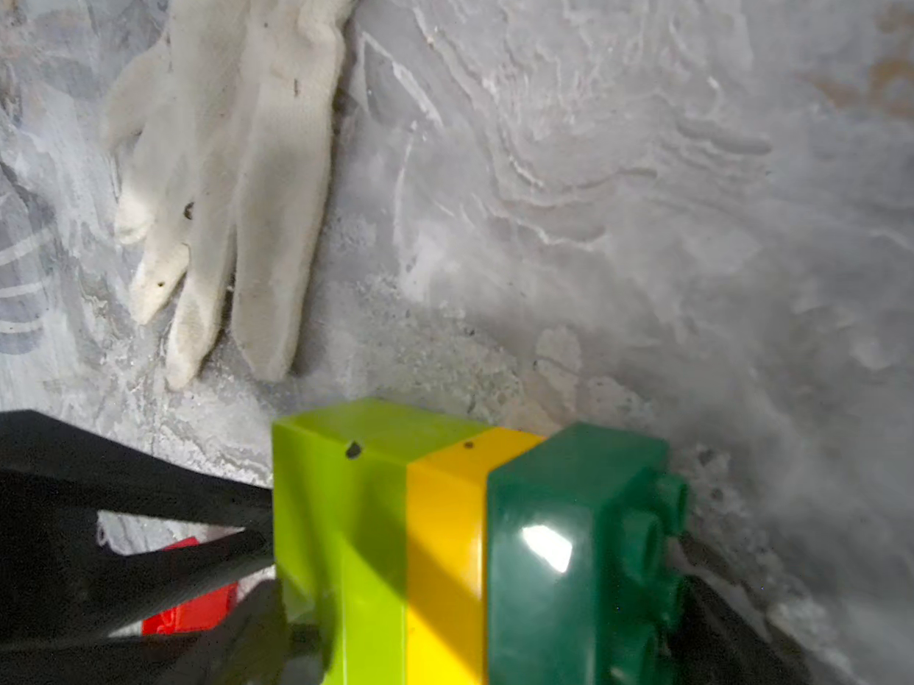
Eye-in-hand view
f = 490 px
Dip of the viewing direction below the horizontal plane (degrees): 50
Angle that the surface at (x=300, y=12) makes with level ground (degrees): 3
